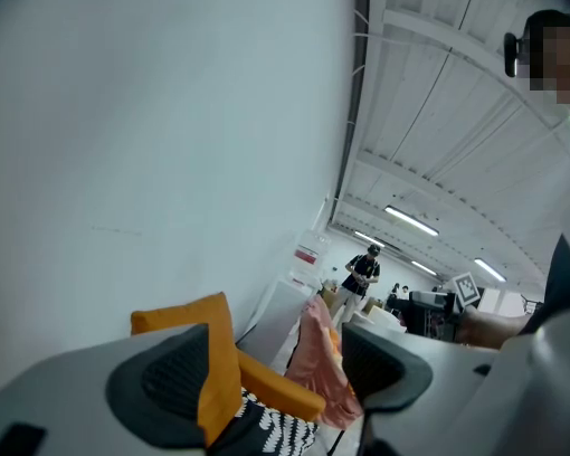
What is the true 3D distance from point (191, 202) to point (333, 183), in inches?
106.6 inches
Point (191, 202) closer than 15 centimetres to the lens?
No
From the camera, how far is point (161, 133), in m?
0.238 metres
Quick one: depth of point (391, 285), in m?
4.904 metres
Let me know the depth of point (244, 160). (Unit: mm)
490 millimetres
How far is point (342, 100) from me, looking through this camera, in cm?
123.0 centimetres
